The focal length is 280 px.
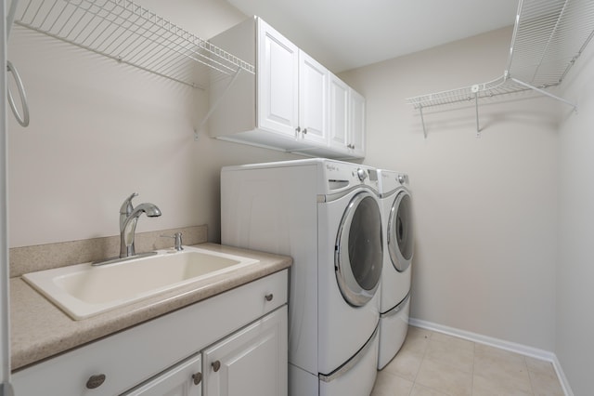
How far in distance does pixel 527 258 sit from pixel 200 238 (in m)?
2.38

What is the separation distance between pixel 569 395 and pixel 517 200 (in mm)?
1246

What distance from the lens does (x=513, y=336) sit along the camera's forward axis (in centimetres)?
213

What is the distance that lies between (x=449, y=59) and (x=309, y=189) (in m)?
2.00

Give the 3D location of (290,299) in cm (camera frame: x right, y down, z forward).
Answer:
(-3, 51, 138)

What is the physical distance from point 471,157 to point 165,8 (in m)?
2.39

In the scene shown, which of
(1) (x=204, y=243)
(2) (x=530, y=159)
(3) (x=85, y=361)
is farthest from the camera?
(2) (x=530, y=159)

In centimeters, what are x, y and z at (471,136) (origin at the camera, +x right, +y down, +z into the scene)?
(144, -51, 227)

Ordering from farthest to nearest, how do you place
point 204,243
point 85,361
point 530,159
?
point 530,159, point 204,243, point 85,361

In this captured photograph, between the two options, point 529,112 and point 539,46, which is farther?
point 529,112

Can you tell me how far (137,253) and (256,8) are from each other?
1.76 meters

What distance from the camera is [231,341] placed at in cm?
103

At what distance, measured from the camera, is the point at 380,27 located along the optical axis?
83.4 inches

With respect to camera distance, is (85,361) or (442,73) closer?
(85,361)

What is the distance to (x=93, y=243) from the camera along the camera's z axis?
1235 mm

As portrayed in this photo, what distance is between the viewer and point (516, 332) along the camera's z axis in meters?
2.12

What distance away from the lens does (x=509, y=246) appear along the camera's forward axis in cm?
215

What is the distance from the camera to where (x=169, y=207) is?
1.54m

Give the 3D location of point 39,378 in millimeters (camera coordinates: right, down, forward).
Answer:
(-551, 386, 589)

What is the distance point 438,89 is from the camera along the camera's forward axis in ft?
7.91

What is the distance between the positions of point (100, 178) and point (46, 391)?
0.90 metres

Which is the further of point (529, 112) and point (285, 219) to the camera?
point (529, 112)

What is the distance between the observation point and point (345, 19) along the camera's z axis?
6.61ft
